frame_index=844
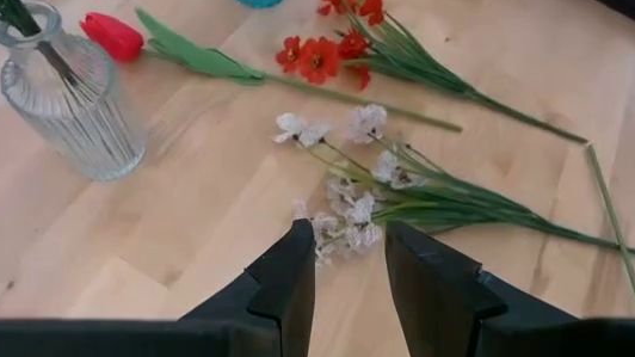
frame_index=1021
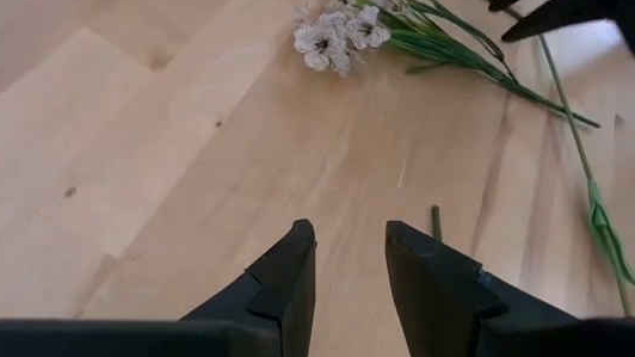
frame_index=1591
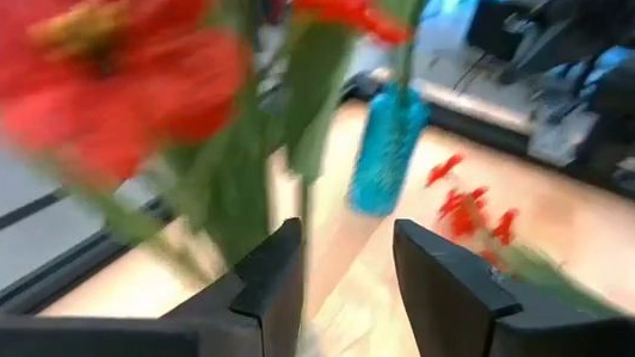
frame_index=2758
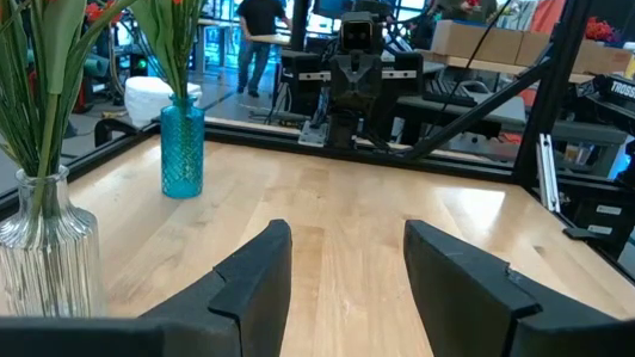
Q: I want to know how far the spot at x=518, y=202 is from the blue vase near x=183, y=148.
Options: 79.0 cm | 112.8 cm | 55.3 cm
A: 55.3 cm
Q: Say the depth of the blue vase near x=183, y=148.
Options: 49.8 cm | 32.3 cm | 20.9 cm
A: 49.8 cm
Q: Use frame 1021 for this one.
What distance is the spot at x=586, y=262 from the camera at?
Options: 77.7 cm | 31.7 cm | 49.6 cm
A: 31.7 cm
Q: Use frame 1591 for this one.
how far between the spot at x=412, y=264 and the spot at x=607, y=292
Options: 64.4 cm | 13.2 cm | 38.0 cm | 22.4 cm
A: 38.0 cm
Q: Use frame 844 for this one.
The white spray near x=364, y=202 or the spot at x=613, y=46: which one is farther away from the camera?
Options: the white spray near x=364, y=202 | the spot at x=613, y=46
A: the spot at x=613, y=46
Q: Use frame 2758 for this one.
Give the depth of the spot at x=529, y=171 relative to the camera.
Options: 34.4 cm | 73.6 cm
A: 73.6 cm
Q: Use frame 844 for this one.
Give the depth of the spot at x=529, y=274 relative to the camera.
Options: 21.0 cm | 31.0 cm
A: 31.0 cm
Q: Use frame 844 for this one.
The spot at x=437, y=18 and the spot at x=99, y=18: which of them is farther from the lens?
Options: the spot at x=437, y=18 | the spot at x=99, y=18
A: the spot at x=437, y=18
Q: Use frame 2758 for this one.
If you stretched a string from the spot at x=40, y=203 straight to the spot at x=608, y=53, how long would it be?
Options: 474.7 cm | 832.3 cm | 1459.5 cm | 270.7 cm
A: 270.7 cm
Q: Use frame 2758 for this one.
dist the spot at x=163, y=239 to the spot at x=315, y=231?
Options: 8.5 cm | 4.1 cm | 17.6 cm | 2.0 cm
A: 17.6 cm
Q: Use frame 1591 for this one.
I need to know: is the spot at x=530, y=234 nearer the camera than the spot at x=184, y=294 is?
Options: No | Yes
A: No
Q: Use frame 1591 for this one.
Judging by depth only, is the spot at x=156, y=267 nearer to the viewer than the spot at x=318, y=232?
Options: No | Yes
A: Yes
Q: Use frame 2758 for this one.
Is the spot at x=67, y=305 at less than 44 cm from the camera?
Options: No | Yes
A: Yes
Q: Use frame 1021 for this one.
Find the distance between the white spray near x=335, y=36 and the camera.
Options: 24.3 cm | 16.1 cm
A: 24.3 cm
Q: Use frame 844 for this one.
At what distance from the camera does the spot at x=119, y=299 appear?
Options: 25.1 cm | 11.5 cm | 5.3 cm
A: 25.1 cm
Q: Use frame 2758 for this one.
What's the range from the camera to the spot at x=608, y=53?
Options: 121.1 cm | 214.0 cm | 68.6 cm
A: 214.0 cm
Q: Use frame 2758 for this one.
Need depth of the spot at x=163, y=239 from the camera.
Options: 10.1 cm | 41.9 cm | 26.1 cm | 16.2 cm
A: 41.9 cm
